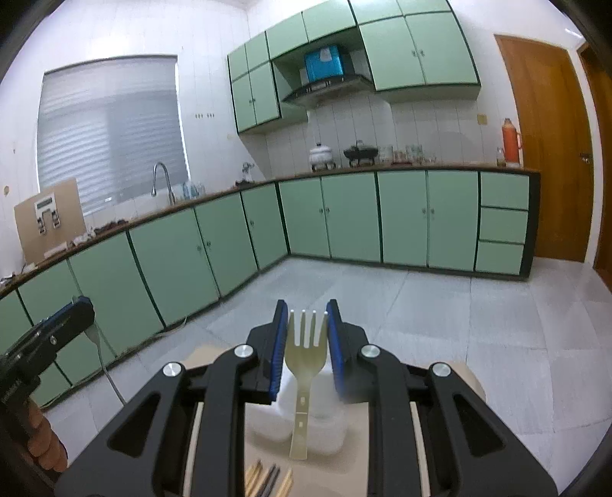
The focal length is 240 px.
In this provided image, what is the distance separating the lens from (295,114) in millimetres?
2031

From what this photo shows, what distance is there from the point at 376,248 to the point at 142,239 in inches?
64.82

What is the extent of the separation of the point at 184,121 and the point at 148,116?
0.377 m

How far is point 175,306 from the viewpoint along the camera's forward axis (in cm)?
136.6

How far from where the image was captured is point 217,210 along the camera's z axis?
1.589 meters

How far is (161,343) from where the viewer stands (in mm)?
1240

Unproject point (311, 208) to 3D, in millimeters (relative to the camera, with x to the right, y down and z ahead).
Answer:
(32, -352, 1982)

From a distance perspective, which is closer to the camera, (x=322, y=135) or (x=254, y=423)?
(x=254, y=423)

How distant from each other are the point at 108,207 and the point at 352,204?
1.941 metres

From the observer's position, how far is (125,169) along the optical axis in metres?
1.388

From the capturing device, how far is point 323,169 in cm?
198.4

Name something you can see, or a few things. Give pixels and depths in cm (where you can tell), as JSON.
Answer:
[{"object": "tiled floor", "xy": [440, 325], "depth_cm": 106.7}, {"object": "cream plastic fork", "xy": [306, 352], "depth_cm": 11.4}, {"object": "spoon", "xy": [94, 337]}, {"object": "light table", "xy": [204, 356], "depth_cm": 44.8}]

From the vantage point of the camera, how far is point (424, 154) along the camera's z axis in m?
1.716

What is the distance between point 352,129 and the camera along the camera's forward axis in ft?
6.546

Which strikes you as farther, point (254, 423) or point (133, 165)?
point (133, 165)

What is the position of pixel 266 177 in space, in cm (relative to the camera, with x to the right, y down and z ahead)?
(-48.0, -86.6, 266.4)

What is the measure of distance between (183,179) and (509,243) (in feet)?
8.641

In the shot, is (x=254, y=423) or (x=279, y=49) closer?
(x=254, y=423)
